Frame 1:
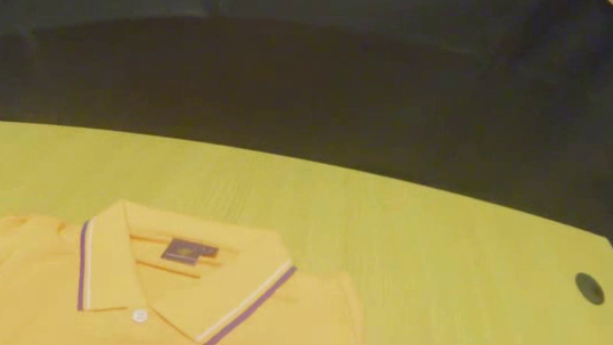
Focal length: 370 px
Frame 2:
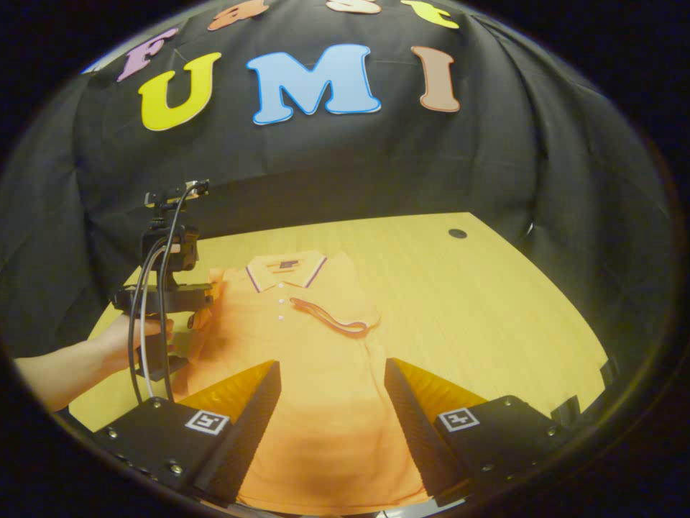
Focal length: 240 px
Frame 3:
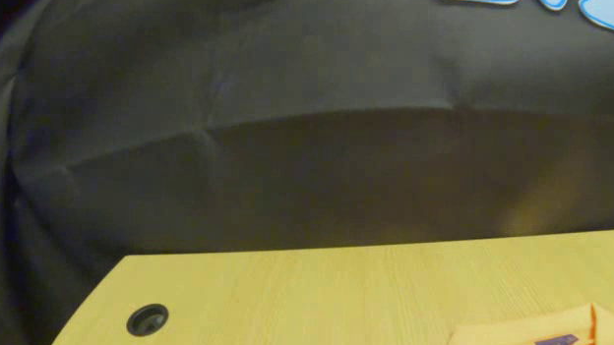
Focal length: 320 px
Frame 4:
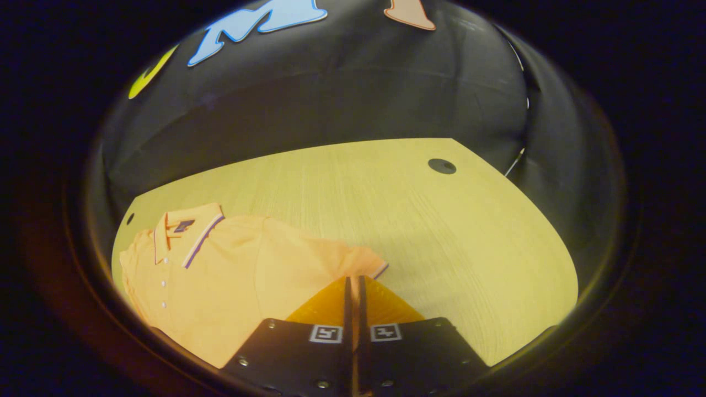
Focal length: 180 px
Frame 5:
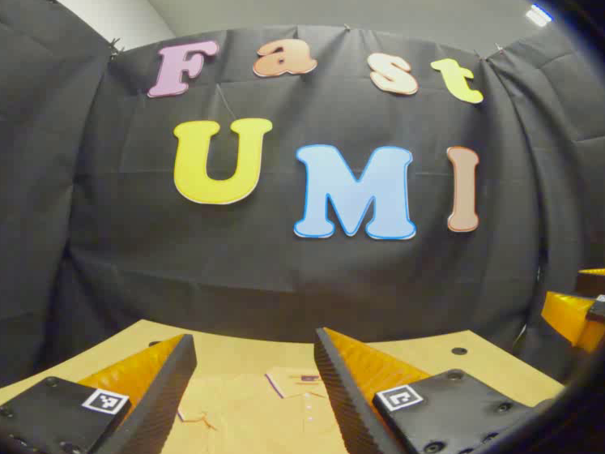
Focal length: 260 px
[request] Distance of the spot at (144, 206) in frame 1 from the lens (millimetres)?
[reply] 292 mm
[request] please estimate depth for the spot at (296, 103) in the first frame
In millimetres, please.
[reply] 419 mm
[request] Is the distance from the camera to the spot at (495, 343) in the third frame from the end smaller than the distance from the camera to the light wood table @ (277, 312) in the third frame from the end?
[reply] Yes
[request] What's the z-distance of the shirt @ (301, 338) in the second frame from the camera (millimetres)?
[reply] 320 mm
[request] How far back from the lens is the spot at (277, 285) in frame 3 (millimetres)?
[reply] 322 mm
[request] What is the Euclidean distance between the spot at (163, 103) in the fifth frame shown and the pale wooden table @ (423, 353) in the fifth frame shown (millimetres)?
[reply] 1421 mm
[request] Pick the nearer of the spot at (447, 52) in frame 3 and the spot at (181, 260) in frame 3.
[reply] The spot at (447, 52) in frame 3
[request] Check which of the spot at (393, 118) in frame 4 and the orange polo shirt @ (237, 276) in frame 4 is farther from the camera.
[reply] The spot at (393, 118) in frame 4
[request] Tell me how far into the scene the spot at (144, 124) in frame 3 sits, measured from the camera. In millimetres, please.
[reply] 436 mm
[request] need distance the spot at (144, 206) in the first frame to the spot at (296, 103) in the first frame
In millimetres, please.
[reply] 220 mm
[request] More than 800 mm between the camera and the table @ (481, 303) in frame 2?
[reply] No
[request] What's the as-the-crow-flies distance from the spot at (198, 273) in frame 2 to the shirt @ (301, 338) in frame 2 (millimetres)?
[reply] 337 mm
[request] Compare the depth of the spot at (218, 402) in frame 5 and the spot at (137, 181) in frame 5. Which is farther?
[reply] The spot at (137, 181) in frame 5
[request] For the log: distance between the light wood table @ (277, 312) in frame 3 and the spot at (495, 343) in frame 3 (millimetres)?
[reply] 204 mm
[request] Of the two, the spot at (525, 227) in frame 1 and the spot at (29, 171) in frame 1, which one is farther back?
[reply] The spot at (525, 227) in frame 1
